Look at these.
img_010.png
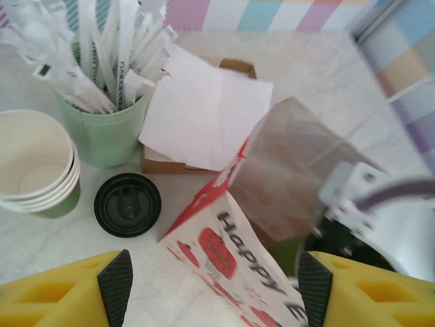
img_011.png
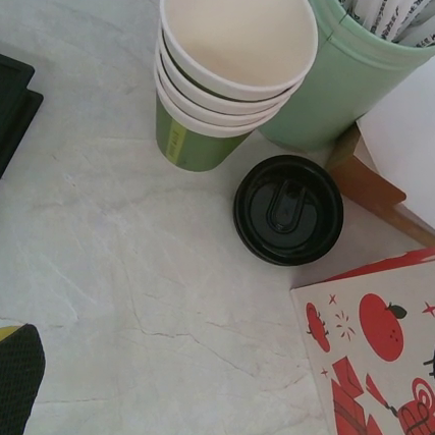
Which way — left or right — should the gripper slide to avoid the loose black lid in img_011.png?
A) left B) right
A
